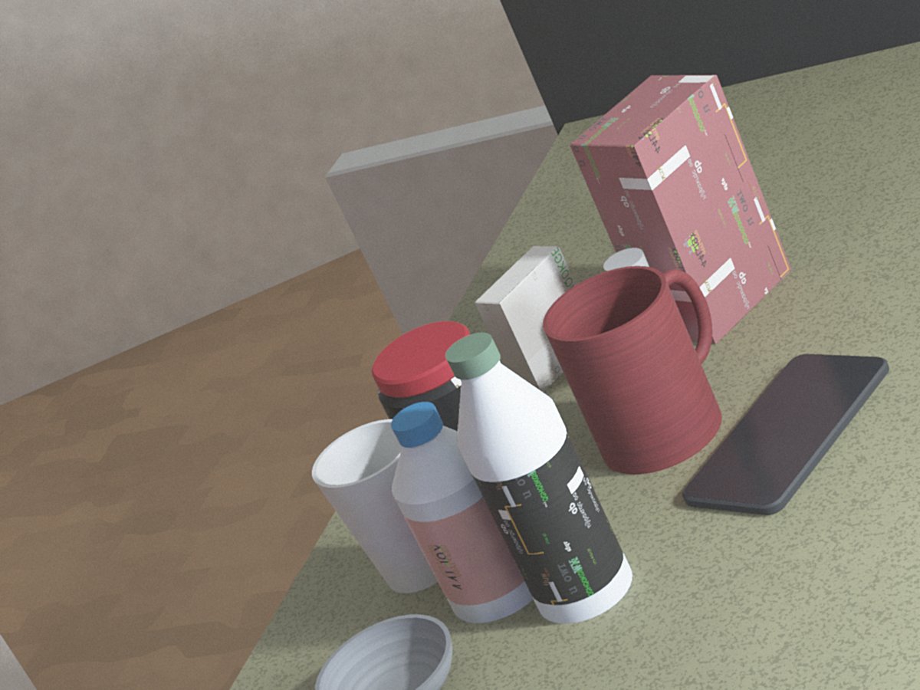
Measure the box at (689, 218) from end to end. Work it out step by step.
Real span ~ 18.7 cm
Edge pixels: (634, 89), (734, 324)
Span in pixels = sqrt((734 - 634)**2 + (324 - 89)**2) = 255 px
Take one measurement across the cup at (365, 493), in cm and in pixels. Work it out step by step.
Real span ~ 10.8 cm
Edge pixels: (349, 432), (390, 587)
Span in pixels = sqrt((390 - 349)**2 + (587 - 432)**2) = 160 px
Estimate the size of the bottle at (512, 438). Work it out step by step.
Real span ~ 19.5 cm
Edge pixels: (463, 337), (597, 614)
Span in pixels = sqrt((597 - 463)**2 + (614 - 337)**2) = 308 px
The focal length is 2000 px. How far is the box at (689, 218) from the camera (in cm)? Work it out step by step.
Distance from the camera = focal length * real span / span in pixels = 2000 * 18.7 / 255 = 146.7 cm
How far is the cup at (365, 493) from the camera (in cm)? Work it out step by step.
Distance from the camera = focal length * real span / span in pixels = 2000 * 10.8 / 160 = 135.0 cm
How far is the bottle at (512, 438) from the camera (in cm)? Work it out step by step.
Distance from the camera = focal length * real span / span in pixels = 2000 * 19.5 / 308 = 126.6 cm
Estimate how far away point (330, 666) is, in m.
1.263
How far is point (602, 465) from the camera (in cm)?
138.3
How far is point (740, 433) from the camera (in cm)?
133.1
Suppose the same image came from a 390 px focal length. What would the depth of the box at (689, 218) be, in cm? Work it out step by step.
Distance from the camera = focal length * real span / span in pixels = 390 * 18.7 / 255 = 28.6 cm
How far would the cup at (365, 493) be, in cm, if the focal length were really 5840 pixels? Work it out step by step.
Distance from the camera = focal length * real span / span in pixels = 5840 * 10.8 / 160 = 394.2 cm
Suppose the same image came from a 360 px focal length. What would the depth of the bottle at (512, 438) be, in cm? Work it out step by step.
Distance from the camera = focal length * real span / span in pixels = 360 * 19.5 / 308 = 22.8 cm
